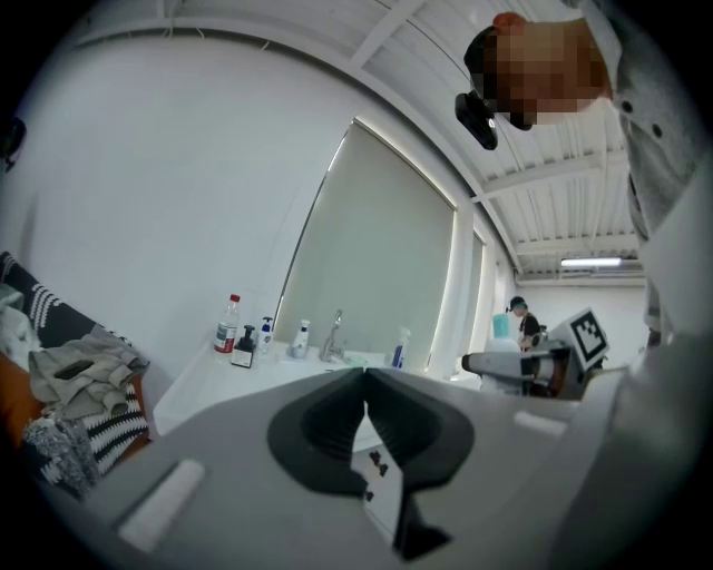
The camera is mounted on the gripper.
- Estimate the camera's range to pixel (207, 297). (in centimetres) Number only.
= 53.9
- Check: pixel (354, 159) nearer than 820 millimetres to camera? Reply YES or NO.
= NO
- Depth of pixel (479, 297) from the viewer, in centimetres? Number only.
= 222.9
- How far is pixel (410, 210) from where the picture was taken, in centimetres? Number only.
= 136.5
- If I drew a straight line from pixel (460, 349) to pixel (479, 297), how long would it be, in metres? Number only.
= 0.869
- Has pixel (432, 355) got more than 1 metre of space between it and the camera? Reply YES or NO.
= YES
